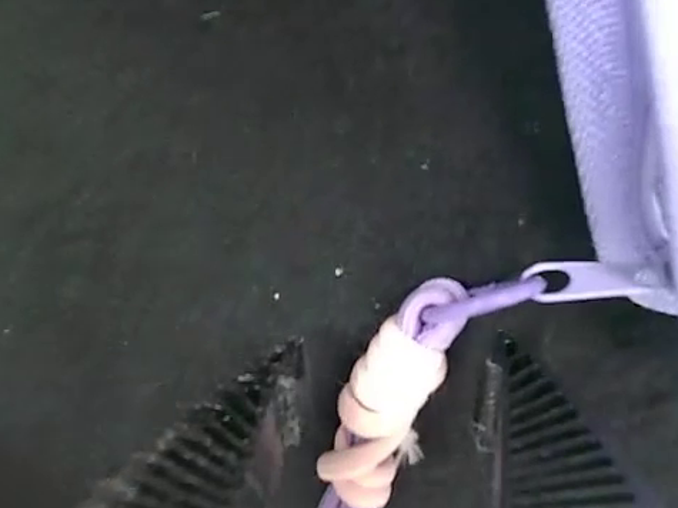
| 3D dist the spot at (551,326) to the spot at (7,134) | 4.4 inches. |
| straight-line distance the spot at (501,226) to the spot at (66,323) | 3.7 inches. |
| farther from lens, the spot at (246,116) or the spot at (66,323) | The spot at (66,323). |
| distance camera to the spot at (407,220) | 4.8 inches. |
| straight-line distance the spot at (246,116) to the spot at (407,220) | 1.4 inches. |
